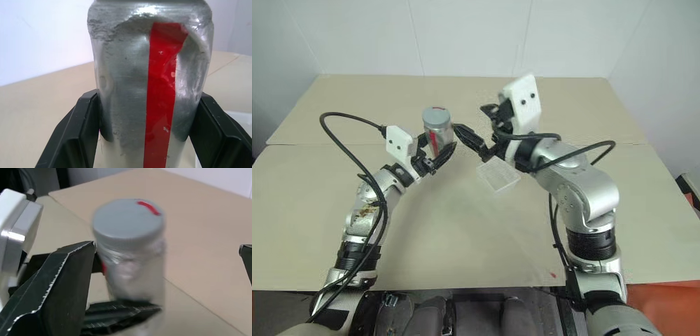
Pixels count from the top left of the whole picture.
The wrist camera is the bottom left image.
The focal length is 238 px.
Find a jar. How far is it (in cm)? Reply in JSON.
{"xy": [131, 260], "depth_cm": 14.7}
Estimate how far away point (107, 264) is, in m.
0.153
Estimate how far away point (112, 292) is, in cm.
16.5
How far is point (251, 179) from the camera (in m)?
0.649
